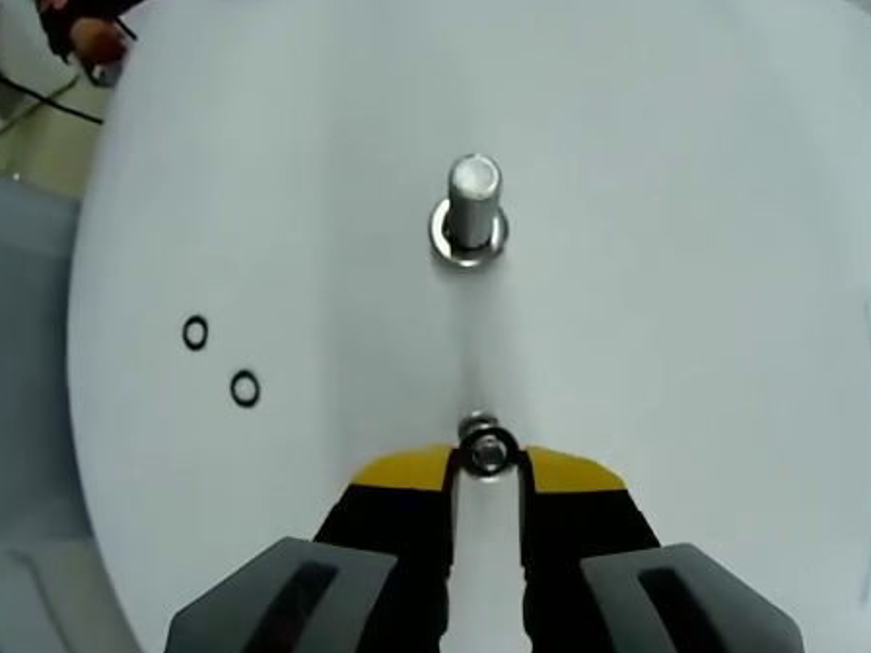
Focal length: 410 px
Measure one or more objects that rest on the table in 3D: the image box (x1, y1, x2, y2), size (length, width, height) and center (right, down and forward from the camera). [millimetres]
1. metal cylinder post: [430, 154, 507, 268]; [33, 24, 67]; [12, -41, 162] mm

